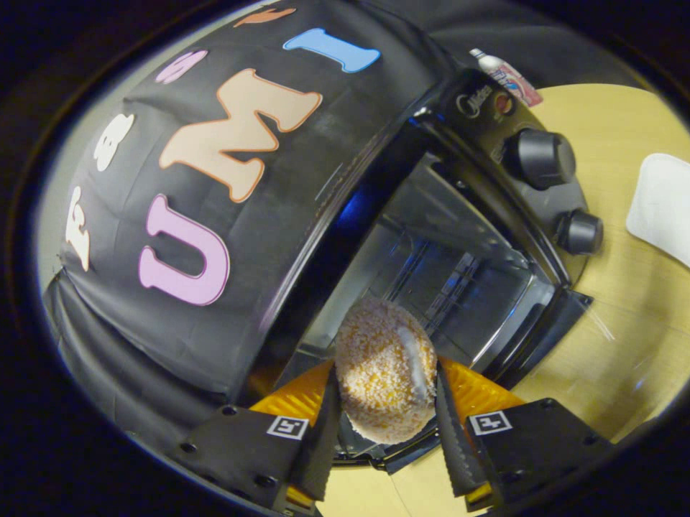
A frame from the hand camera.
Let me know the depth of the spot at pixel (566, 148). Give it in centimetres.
~6.0 centimetres
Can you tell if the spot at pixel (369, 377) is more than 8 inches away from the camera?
no
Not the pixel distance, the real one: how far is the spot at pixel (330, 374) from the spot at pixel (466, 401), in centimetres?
~7.1 centimetres
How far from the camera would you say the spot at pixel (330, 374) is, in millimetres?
~112 millimetres
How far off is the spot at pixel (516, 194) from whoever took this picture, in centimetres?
~8.3 centimetres
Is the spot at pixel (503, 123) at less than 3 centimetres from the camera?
no
